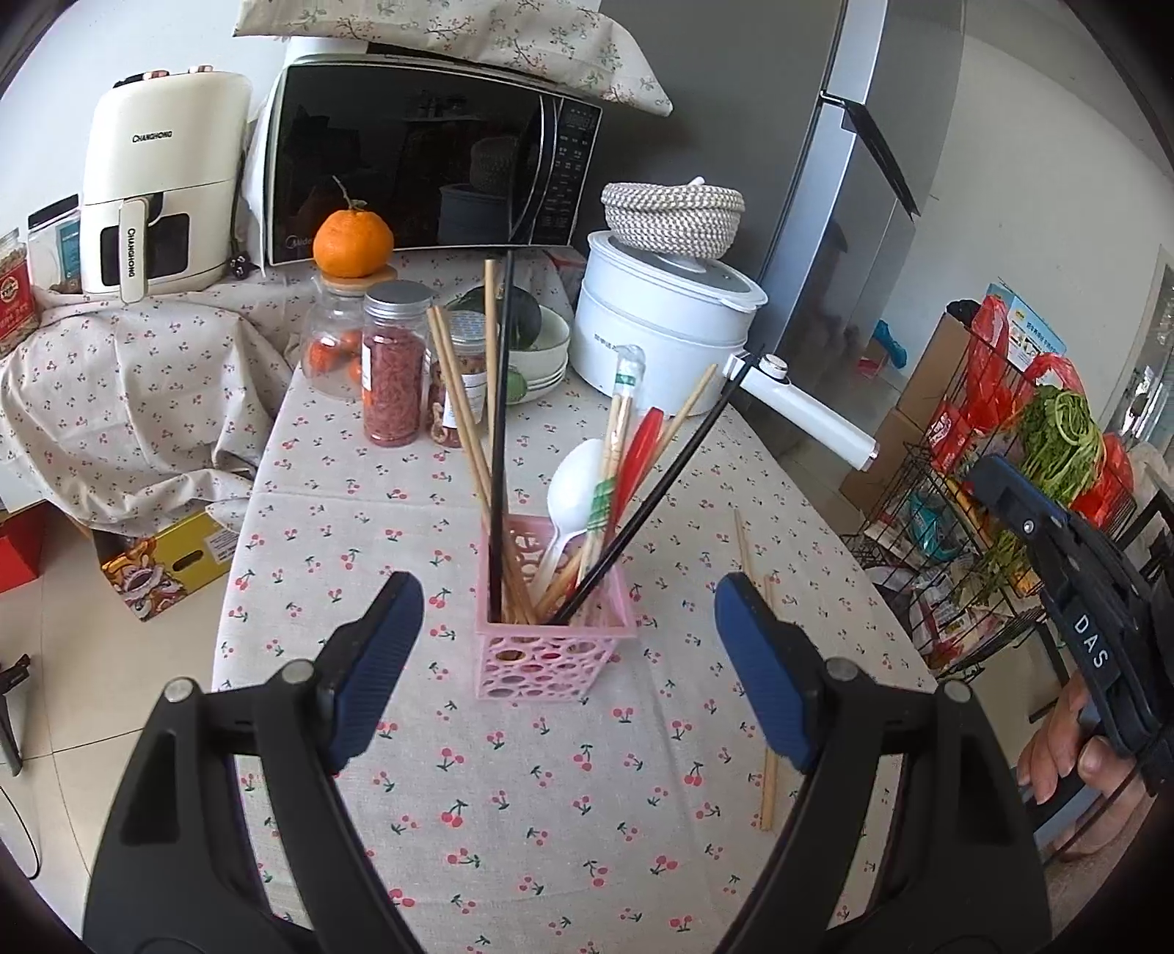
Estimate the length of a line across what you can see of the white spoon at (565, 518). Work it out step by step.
True size ≈ 8.0 cm
Edges: (553, 577), (581, 442)
Size in the image = √((581 - 553)² + (577 - 442)²) = 138 px
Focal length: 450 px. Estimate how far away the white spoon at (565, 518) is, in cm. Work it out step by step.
Distance = focal length × true size / size in the image = 450 × 8.0 / 138 = 26.1 cm
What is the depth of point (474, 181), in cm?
49.8
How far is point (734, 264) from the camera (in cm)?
63.7
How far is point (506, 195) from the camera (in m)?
0.538
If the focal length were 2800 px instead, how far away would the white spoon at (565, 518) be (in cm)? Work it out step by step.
Distance = focal length × true size / size in the image = 2800 × 8.0 / 138 = 162.3 cm
